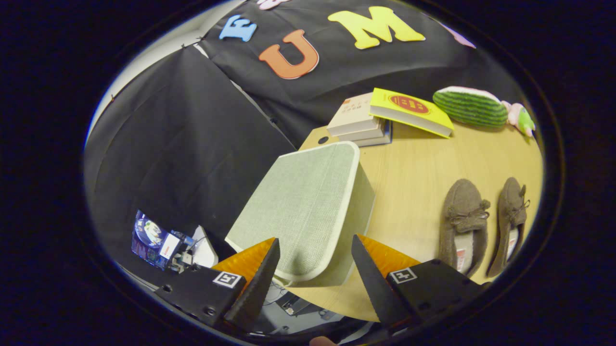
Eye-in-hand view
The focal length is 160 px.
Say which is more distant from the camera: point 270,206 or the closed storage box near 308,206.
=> Point 270,206
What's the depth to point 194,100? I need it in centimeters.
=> 63.9 cm
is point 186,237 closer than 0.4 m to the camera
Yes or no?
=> No
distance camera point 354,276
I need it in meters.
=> 0.247 m
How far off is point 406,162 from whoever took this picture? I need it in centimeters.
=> 37.6 cm
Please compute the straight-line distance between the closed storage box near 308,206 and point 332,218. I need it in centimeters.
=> 4.5 cm
